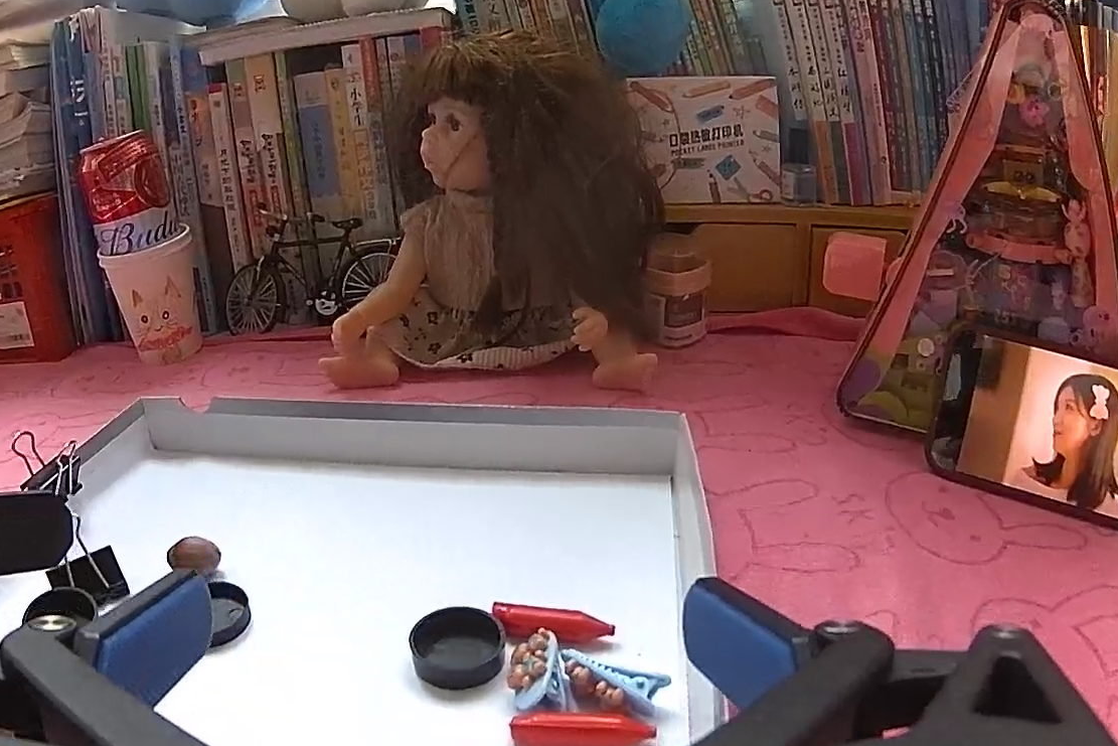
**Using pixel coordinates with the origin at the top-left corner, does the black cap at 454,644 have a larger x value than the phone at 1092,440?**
no

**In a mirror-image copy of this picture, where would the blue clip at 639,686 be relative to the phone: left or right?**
right

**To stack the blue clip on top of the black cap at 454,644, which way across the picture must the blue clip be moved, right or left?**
left

